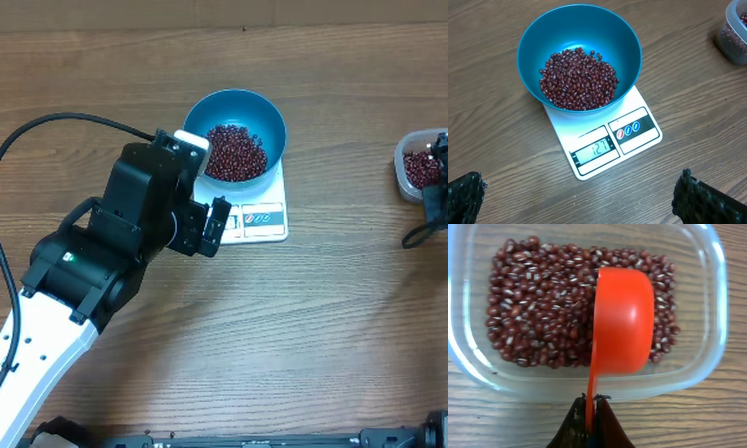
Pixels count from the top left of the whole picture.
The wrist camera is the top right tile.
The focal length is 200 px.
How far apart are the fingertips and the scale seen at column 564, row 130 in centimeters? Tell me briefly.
That's about 22.7 cm.
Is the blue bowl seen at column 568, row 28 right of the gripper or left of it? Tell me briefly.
Left!
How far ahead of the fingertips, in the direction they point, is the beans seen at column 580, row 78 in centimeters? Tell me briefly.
The beans seen at column 580, row 78 are 23.1 cm ahead.
